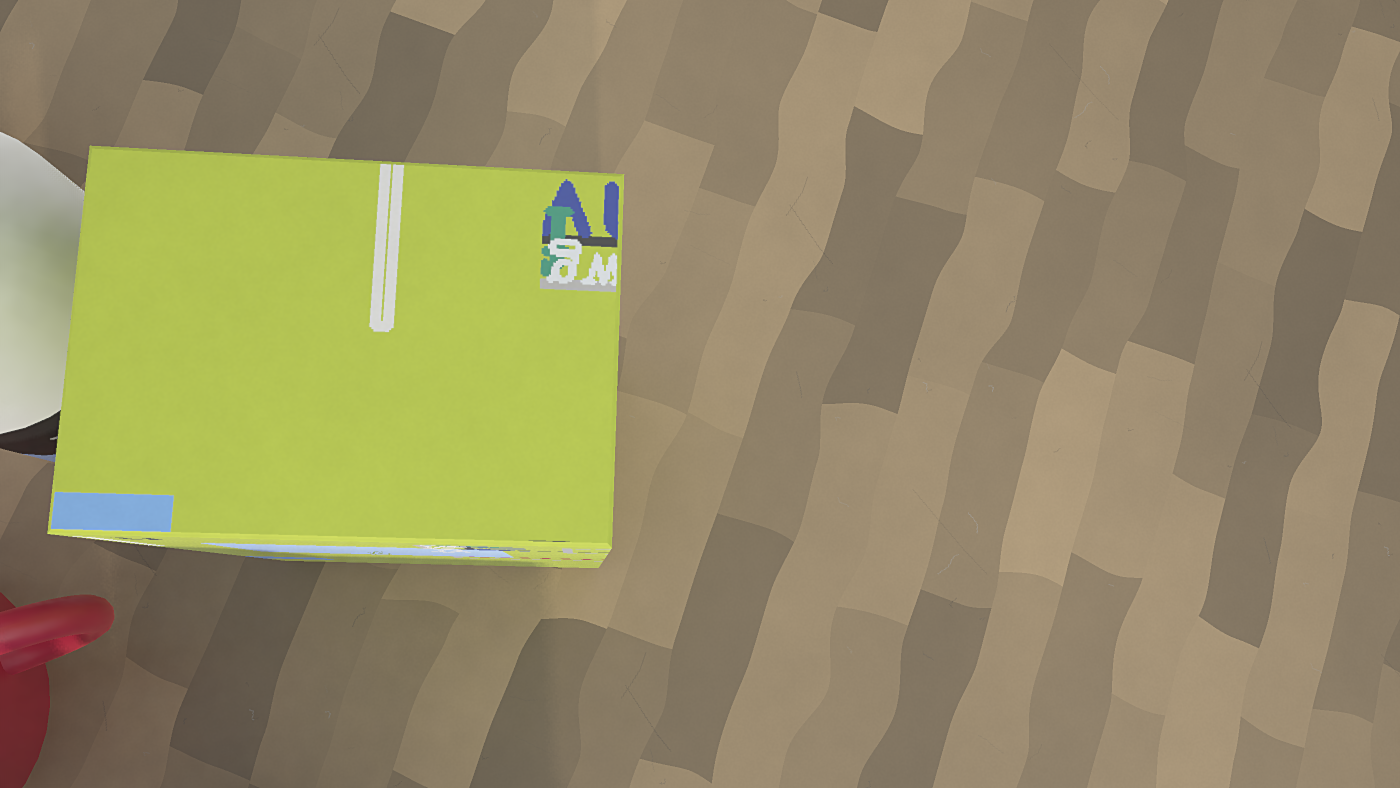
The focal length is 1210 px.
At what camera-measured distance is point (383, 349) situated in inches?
8.30

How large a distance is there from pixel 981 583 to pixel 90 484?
0.267 metres

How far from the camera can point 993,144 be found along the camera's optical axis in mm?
409

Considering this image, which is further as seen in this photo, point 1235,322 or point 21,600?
point 1235,322

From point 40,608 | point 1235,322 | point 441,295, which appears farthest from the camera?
point 1235,322

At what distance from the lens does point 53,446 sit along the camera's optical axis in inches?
10.85

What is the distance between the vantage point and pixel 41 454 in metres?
0.284

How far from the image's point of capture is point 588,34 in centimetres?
40.1

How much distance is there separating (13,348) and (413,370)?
0.079 m

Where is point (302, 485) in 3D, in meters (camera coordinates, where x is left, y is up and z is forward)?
(0.067, -0.016, 0.206)

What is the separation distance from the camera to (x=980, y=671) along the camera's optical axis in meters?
0.380

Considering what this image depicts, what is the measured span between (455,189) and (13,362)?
9.1cm

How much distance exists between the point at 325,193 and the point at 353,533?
60 millimetres

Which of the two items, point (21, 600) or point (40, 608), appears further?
point (21, 600)

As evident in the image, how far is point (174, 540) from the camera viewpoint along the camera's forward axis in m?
0.219

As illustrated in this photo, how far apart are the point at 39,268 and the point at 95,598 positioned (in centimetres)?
11.8

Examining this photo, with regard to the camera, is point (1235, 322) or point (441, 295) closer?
point (441, 295)

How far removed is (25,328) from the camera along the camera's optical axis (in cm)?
22.6

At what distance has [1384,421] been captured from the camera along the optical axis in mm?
406

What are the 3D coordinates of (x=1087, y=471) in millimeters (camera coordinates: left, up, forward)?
(-125, -25, 393)

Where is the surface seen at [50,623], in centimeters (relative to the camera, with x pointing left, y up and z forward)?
(15.6, -5.5, 29.2)

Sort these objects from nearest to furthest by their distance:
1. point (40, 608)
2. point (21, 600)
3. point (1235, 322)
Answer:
point (40, 608) → point (21, 600) → point (1235, 322)

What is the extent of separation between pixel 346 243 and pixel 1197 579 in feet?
0.976
